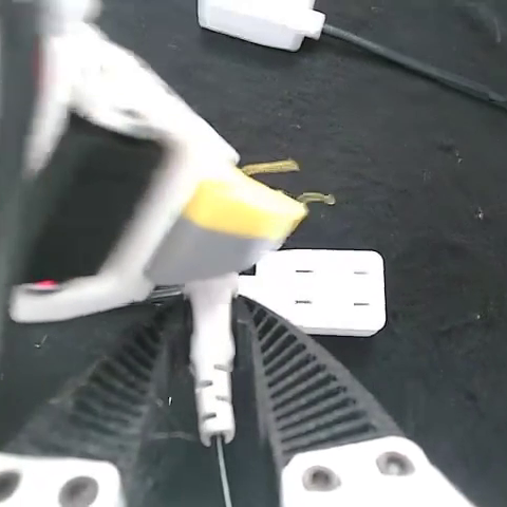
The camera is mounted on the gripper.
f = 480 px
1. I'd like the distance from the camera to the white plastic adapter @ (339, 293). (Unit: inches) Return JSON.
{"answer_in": 7}
